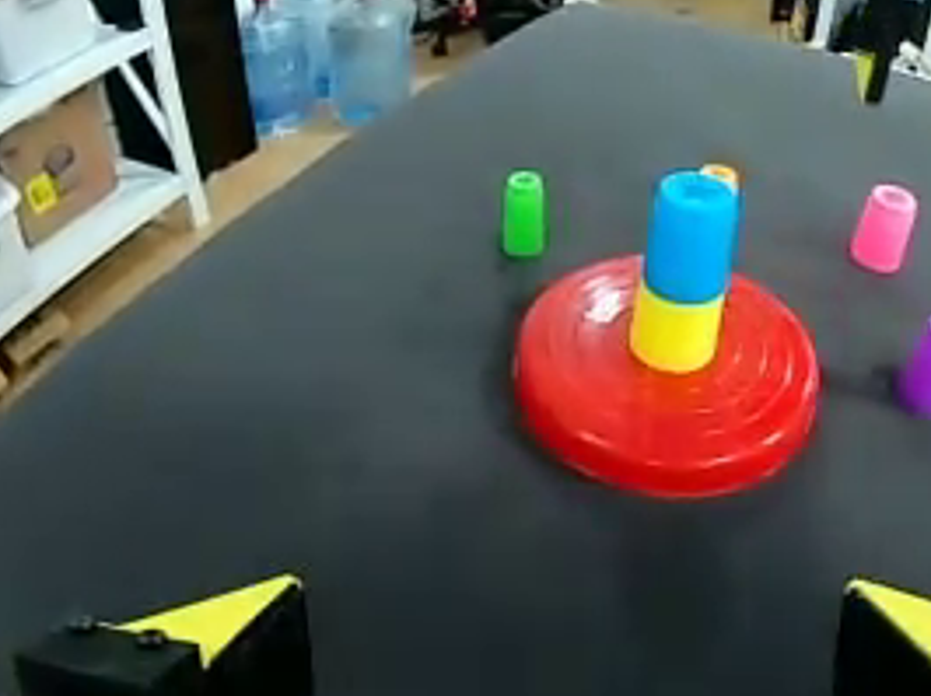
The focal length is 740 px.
Input: The blue cylinder at (694, 211) won't move. To reach it, does the yellow cylinder at (670, 334) go up or down in the image? Format: JSON
Output: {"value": "up"}
Input: For moving the green cylinder at (523, 187) to the yellow cylinder at (670, 334), state the direction in the image: up or down. Format: JSON
Output: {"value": "down"}
Input: Along the horizontal axis of the image, is the blue cylinder at (694, 211) left or right of the green cylinder at (523, 187)? Format: JSON
Output: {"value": "right"}
Input: one word, left or right: which side of the green cylinder at (523, 187) is the yellow cylinder at (670, 334) on in the picture? Format: JSON
Output: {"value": "right"}
